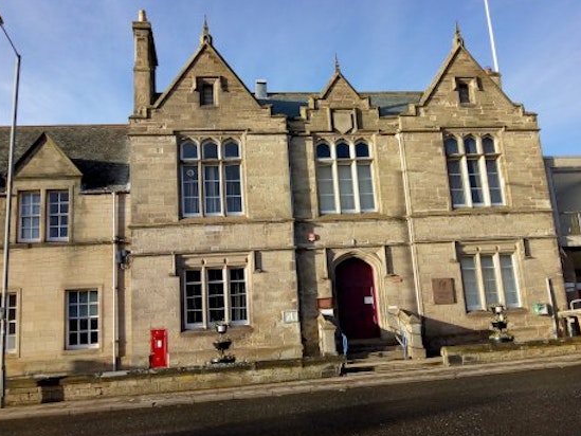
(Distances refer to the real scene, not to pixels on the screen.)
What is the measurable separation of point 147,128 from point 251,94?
3.97 meters

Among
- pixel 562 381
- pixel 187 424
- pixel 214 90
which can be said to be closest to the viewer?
pixel 187 424

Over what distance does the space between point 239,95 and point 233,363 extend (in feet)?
31.9

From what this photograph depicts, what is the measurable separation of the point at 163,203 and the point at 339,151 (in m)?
6.76

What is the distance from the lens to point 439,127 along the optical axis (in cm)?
1949

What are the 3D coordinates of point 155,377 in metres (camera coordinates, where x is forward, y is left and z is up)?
(12.78, 3.40, -3.99)

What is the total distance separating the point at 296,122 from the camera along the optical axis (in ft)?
62.6

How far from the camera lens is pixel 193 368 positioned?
42.9 ft

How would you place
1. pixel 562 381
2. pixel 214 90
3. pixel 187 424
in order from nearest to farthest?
pixel 187 424 < pixel 562 381 < pixel 214 90

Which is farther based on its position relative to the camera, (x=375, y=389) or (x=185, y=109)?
(x=185, y=109)

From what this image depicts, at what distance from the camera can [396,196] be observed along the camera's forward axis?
62.1ft

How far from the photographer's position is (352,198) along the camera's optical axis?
1906 cm

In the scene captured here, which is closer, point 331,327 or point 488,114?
point 331,327

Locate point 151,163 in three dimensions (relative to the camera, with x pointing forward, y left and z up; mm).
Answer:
(17794, 4832, 1901)

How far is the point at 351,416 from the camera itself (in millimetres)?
8914

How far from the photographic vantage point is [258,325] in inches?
673

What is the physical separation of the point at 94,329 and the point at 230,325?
4.71 m

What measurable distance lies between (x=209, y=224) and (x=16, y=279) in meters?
6.77

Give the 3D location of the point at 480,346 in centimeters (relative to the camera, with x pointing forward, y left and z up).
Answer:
(1448, -541, -365)

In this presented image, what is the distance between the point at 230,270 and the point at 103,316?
4583 mm

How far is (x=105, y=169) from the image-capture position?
1936cm

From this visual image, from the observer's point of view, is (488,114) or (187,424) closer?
(187,424)

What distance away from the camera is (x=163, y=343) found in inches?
651
